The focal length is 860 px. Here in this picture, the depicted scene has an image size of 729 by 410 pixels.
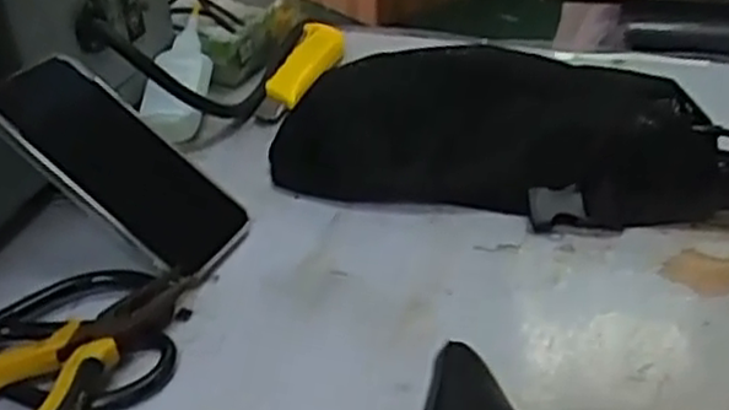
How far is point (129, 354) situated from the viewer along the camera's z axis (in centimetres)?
45.4

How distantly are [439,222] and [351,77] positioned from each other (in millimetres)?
137

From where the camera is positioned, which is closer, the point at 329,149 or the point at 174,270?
the point at 174,270

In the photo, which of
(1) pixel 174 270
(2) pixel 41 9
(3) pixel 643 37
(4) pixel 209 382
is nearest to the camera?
(4) pixel 209 382

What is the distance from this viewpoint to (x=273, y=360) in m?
0.451

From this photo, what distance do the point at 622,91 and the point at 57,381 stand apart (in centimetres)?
38.1

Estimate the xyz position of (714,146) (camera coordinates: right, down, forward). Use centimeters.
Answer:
(22.5, -3.7, 56.2)

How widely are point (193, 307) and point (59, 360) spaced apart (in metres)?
0.085

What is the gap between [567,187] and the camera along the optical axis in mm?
537

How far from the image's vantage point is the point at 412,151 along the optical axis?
58.1 centimetres

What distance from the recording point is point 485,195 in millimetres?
560

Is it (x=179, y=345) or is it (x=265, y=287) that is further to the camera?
(x=265, y=287)

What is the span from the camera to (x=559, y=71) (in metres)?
0.575

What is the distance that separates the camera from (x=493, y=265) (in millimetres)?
507

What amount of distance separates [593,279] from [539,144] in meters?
0.099

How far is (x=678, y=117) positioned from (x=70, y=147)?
0.376 meters

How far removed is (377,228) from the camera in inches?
21.31

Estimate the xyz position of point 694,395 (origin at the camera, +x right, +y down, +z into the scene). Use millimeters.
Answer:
(156, 91, 416)

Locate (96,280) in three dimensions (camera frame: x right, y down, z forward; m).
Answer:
(-0.154, 0.043, 0.489)

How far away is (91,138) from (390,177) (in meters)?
0.196

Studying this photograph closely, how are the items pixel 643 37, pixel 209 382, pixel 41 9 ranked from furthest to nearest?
pixel 643 37
pixel 41 9
pixel 209 382

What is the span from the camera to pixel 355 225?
54.6 cm

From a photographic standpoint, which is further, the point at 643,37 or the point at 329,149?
the point at 643,37
